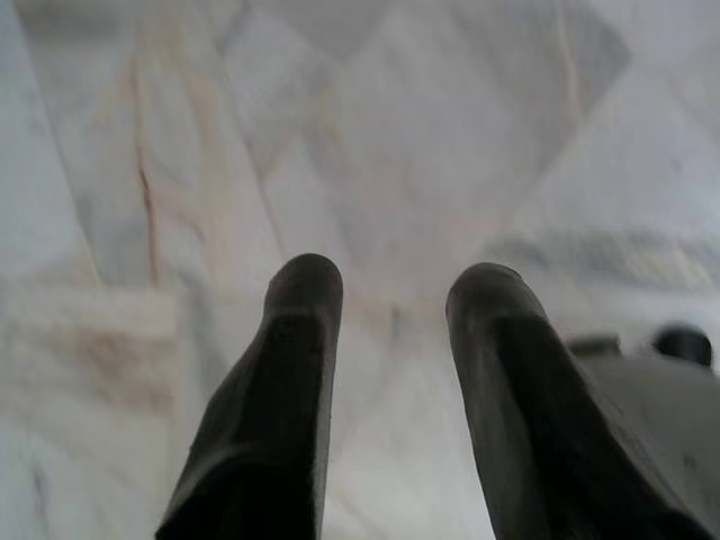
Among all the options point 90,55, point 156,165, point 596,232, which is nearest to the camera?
point 596,232

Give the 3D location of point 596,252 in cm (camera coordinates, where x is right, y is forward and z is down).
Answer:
(30.9, 59.9, -2.3)

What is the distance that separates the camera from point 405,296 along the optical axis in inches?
25.55

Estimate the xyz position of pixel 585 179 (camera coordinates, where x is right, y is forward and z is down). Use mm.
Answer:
(297, 604, -120)

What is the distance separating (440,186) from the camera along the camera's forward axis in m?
0.64

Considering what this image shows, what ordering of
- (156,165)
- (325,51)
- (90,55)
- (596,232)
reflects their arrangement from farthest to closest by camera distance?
(90,55) > (156,165) > (325,51) > (596,232)

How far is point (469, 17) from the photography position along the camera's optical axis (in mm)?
640

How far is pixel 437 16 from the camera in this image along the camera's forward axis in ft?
2.13

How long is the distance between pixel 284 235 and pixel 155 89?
14.19 inches

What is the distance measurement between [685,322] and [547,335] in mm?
639

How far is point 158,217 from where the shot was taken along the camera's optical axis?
74.5cm

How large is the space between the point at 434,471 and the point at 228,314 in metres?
0.38

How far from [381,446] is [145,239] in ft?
1.64

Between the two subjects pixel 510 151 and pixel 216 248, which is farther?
pixel 216 248

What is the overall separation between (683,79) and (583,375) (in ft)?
2.29

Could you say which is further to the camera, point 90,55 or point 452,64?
point 90,55

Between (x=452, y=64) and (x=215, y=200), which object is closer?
(x=452, y=64)

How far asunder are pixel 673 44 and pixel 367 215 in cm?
45.9

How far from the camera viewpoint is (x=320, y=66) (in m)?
0.68

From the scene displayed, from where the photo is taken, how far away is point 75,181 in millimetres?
807

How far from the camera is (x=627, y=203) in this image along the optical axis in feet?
1.95

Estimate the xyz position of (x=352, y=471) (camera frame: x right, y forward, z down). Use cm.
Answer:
(-1.4, 66.0, 29.4)

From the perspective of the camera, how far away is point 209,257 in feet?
2.35
